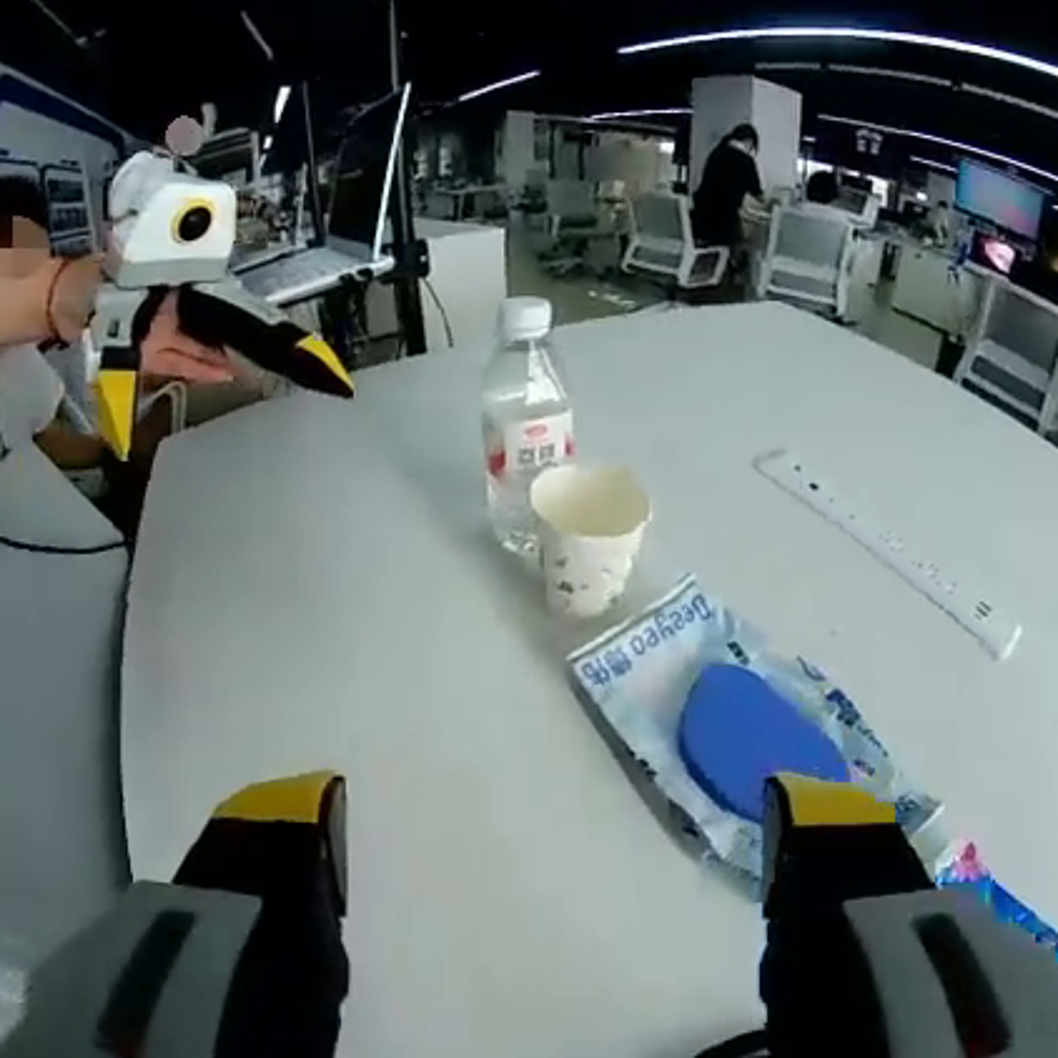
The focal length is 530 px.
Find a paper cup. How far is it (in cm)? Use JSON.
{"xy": [590, 510], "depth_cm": 32.9}
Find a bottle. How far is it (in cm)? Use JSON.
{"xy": [527, 422], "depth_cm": 31.2}
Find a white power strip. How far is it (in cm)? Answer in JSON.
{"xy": [968, 610], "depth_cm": 32.3}
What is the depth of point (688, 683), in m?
0.292
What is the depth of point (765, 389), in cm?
62.1
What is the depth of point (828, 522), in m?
0.412
